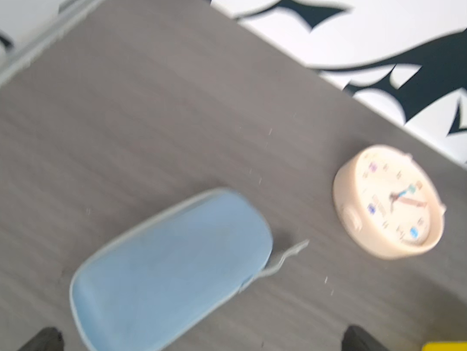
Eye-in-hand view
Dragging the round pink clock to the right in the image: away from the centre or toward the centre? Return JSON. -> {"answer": "away from the centre"}
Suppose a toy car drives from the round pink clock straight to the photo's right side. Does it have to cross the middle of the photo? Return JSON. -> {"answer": "no"}
